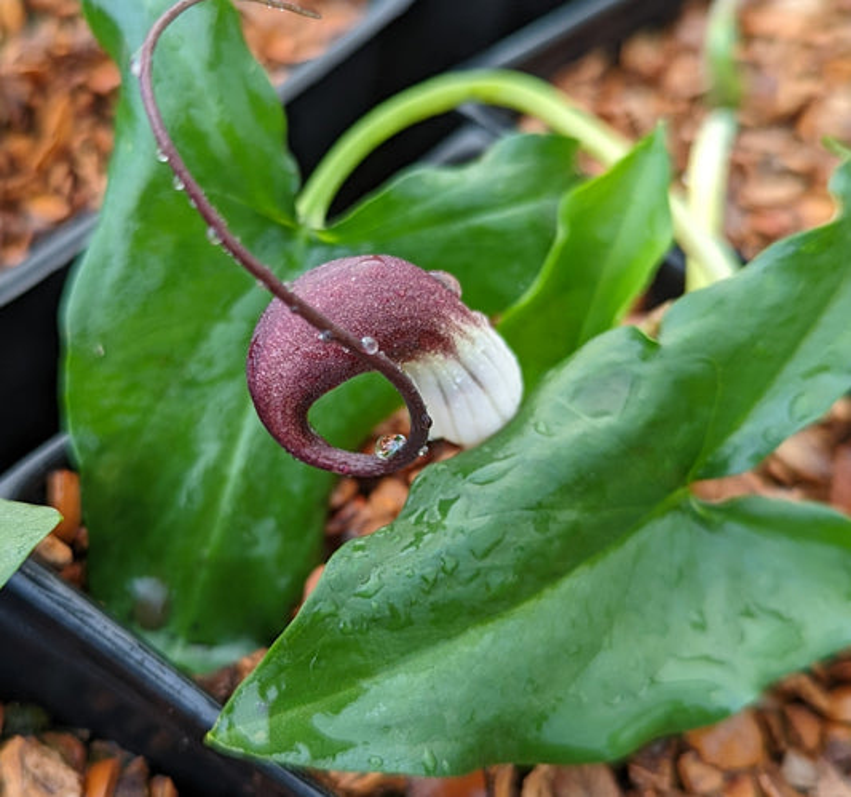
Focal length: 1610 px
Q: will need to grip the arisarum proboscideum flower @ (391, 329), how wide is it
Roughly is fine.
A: 3 centimetres
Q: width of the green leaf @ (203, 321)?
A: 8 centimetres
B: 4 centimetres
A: B: 4 centimetres
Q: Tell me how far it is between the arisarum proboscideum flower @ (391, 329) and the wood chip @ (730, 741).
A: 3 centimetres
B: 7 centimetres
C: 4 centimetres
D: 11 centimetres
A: B: 7 centimetres
